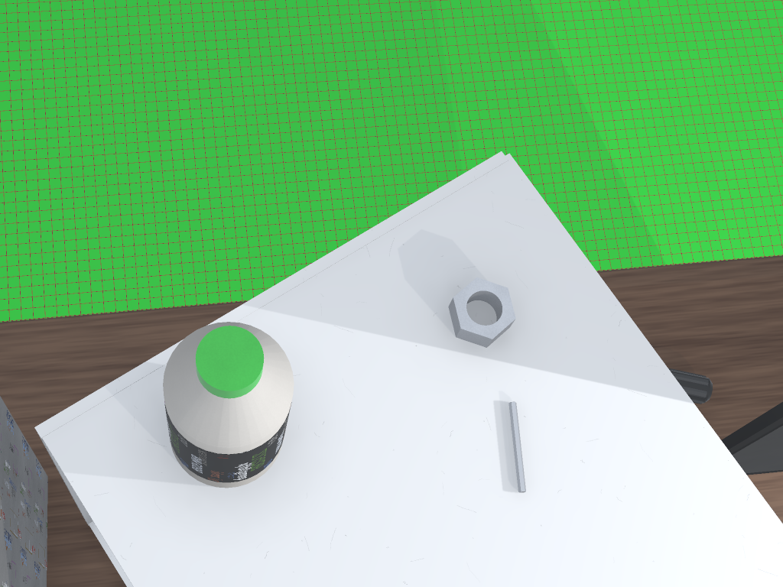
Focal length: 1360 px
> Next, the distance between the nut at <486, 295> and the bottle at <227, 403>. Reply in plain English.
~20.6 cm
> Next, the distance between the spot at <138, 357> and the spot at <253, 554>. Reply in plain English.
~35.7 cm
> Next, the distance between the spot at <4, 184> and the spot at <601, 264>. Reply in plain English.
~88.5 cm
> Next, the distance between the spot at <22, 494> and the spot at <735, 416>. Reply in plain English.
~55.6 cm
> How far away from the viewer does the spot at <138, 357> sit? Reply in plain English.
I'd estimate 103.8 cm.
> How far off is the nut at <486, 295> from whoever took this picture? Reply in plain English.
Looks like 76.7 cm.
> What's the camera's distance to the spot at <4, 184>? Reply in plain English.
The camera is 196.2 cm from the spot at <4, 184>.
